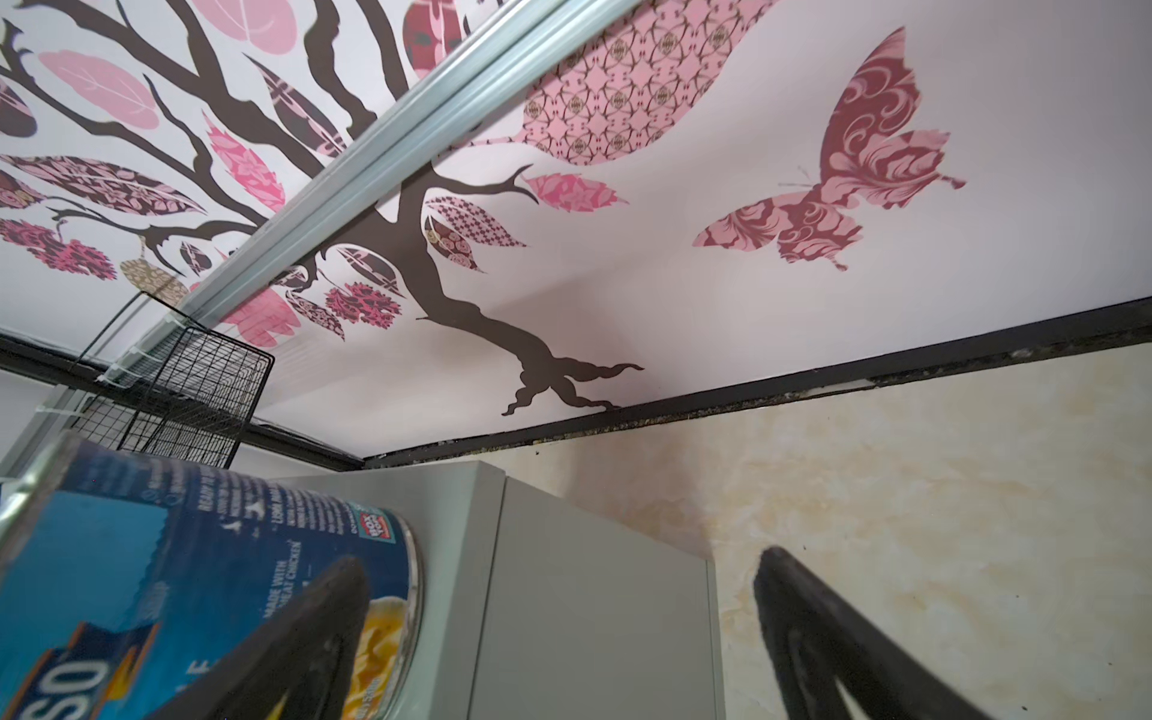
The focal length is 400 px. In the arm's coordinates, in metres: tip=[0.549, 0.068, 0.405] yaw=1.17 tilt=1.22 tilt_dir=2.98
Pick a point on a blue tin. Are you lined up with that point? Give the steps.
Blue tin: at (186, 573)
Going straight down, the gripper lands at: (801, 657)
Error right in the image ≈ -0.088 m
Error up in the image ≈ 0.003 m
Image right, in the arm's axes = (cos(yaw), sin(yaw)) = (cos(1.17), sin(1.17)) = (0.390, 0.921)
Image up, in the arm's axes = (-sin(yaw), cos(yaw)) = (-0.921, 0.390)
Move = error right · image right + error up · image up = -0.088 · (0.390, 0.921) + 0.003 · (-0.921, 0.390) = (-0.037, -0.080) m
Goal = tip + move = (0.549, 0.068) + (-0.037, -0.080) = (0.512, -0.012) m
Length of the move = √((-0.037)² + (-0.080)²) = 0.088 m
Lined up (within 0.02 m)? 0.088 ≥ 0.02, so no
